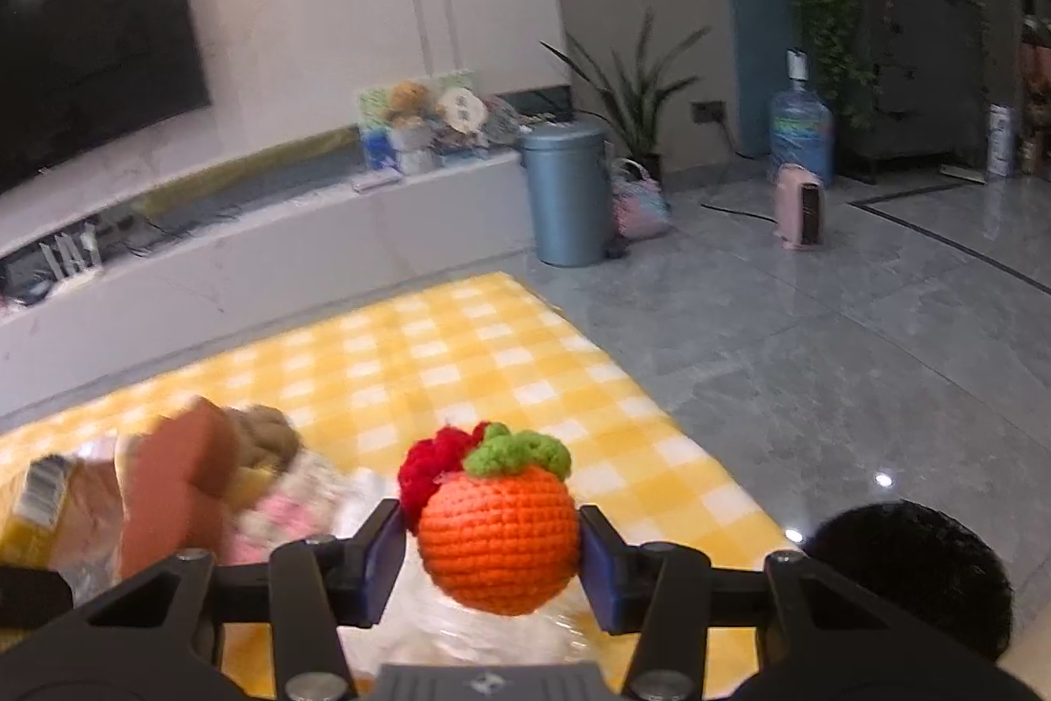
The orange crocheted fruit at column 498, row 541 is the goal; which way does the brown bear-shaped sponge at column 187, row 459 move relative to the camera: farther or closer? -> closer
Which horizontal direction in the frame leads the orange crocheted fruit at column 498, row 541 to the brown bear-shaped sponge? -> left
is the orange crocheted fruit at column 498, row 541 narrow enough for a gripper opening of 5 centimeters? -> yes
